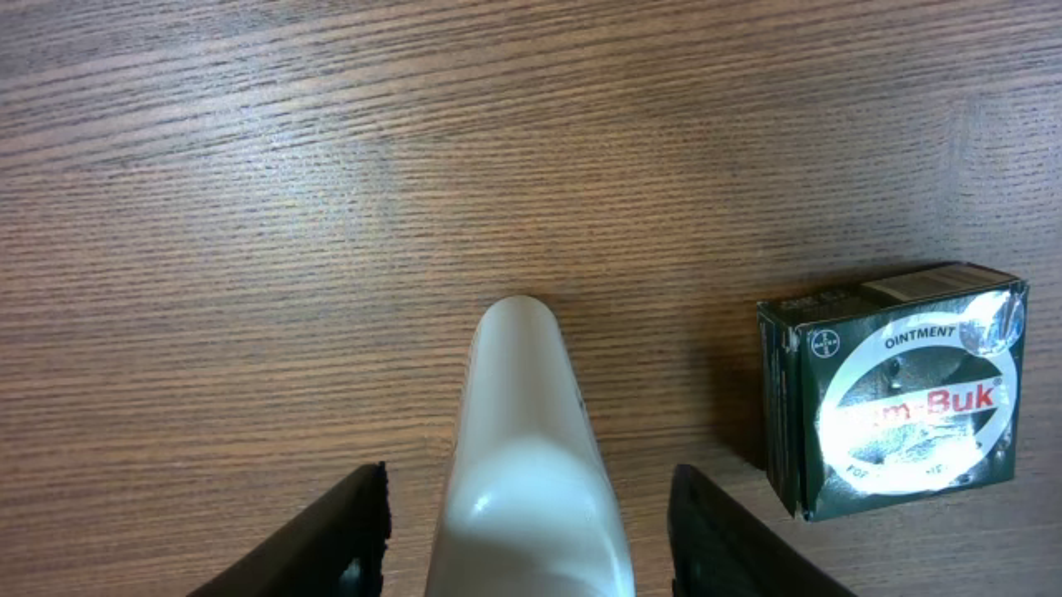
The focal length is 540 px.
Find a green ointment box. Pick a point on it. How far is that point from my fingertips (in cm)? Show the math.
Where the fingertips would meet: at (528, 490), depth ≈ 9.5 cm
Green ointment box: at (893, 349), depth ≈ 14.3 cm
Ahead = object depth − fingertip depth = 14.3 − 9.5 = 4.8 cm
Right of the fingertips ≈ 9.8 cm
Down from the fingertips ≈ -2.1 cm
Distance = √(ahead² + right² + down²) = √(4.8² + 9.8² + (-2.1)²) = 11.1 cm
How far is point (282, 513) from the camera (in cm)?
18.5
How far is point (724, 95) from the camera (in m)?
0.154
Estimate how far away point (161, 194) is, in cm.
15.9
